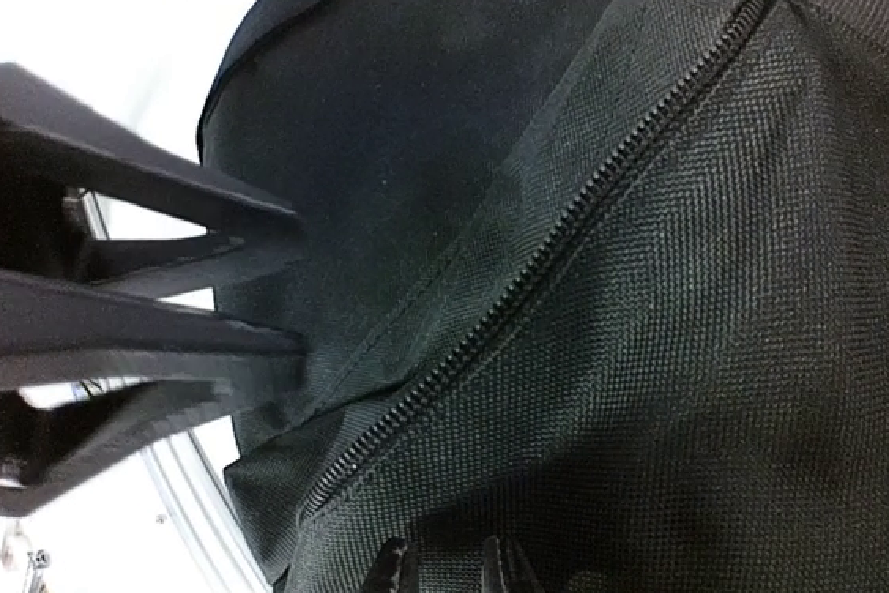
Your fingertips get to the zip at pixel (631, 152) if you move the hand 2.6 centimeters right, 6.9 centimeters up and 2.3 centimeters forward.
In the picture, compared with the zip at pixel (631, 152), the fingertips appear lower.
